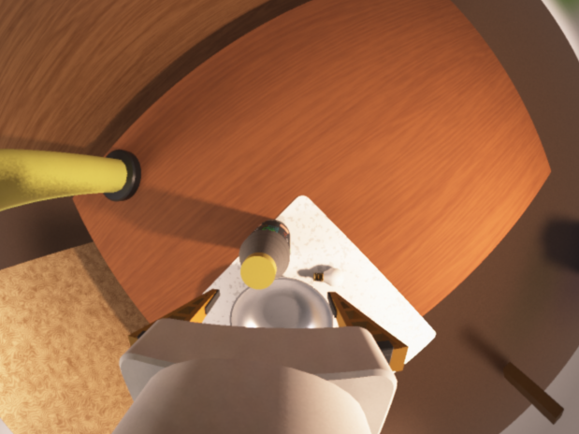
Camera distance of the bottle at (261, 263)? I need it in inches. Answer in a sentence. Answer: The bottle at (261, 263) appears at a camera distance of 7.8 inches.
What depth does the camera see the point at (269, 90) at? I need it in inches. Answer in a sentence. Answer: The estimated depth of the point at (269, 90) from the camera is 13.5 inches.
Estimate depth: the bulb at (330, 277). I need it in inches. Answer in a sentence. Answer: The camera sees the bulb at (330, 277) at a depth of 13.5 inches.
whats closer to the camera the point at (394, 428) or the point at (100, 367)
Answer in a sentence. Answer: Of the two, the point at (394, 428) and the point at (100, 367), the one nearest the camera is the point at (100, 367).
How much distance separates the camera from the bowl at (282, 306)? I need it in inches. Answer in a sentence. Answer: In this image, the depth of the bowl at (282, 306) is roughly 14.7 inches.
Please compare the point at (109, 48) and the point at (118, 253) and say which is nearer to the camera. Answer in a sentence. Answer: Of the point at (109, 48) and the point at (118, 253), the shallower in depth is the point at (109, 48).
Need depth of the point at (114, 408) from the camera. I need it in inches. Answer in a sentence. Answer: Relative to the camera, the point at (114, 408) sits at a depth of 13.7 inches.
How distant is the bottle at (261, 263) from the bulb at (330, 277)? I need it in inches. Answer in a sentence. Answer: Measured point to point, the bulb at (330, 277) and the bottle at (261, 263) are 6.8 inches apart.
